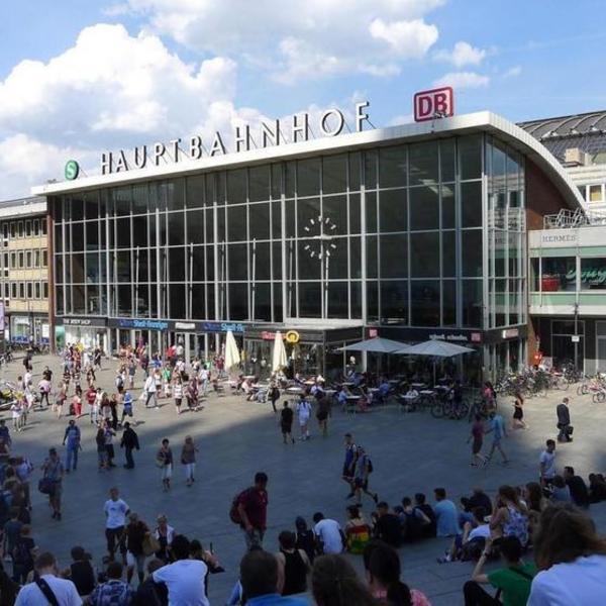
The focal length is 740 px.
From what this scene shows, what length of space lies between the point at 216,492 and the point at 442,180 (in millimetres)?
21872

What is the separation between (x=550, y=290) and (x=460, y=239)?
6250 millimetres

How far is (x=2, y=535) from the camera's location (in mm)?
13234

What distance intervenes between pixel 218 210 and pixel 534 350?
1993 cm

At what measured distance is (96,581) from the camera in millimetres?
10047

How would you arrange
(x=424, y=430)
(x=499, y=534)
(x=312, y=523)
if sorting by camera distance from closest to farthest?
(x=499, y=534), (x=312, y=523), (x=424, y=430)

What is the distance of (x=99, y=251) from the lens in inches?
2025

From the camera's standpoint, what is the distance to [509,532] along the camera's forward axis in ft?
34.0

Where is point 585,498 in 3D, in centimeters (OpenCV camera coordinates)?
(562, 389, 1464)

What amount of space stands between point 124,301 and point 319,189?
58.2 ft

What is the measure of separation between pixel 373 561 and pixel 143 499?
14.5 metres

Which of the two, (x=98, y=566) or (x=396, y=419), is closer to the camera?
(x=98, y=566)

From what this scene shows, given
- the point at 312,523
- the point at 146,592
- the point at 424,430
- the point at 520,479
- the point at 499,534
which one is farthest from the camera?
the point at 424,430

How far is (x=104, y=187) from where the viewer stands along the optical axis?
167 feet

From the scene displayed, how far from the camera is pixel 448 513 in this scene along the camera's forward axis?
13.8 meters

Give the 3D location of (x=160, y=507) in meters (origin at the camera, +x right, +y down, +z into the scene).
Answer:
(-3.32, 4.75, 17.08)

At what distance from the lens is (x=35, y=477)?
20578 millimetres

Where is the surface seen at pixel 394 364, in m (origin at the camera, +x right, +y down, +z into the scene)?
(4.50, 3.01, 36.19)

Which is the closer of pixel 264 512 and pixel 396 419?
pixel 264 512

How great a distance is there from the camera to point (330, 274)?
130ft

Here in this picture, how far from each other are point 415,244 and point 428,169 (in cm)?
371

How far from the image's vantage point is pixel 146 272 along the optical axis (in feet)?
159

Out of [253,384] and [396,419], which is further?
[253,384]
